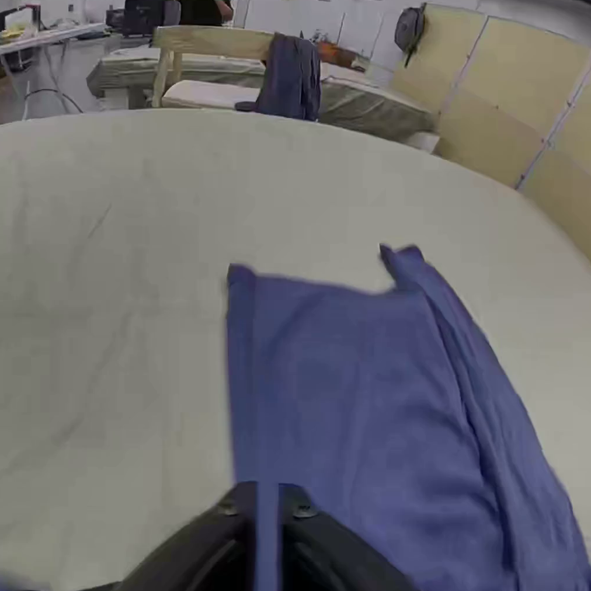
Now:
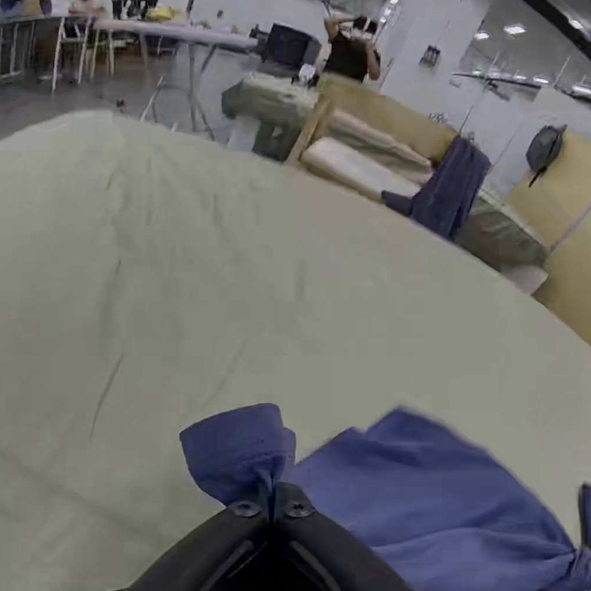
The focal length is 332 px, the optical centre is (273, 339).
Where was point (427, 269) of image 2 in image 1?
[268, 139]
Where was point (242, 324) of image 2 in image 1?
[106, 203]
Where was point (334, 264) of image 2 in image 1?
[177, 155]
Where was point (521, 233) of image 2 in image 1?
[400, 106]
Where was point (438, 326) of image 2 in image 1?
[275, 169]
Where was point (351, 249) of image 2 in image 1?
[193, 142]
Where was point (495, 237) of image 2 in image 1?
[375, 117]
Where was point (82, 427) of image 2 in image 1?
[11, 283]
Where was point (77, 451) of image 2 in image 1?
[9, 294]
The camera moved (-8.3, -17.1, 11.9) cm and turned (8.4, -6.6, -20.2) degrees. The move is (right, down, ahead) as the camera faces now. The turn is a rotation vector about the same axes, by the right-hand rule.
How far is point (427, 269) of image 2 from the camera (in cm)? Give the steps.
Match in image 1: (268, 139)
Lens distortion: too large to triangulate
Depth ≈ 54.8 cm
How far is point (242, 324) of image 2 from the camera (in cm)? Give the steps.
Match in image 1: (106, 203)
Lens distortion: too large to triangulate
Depth ≈ 32.2 cm
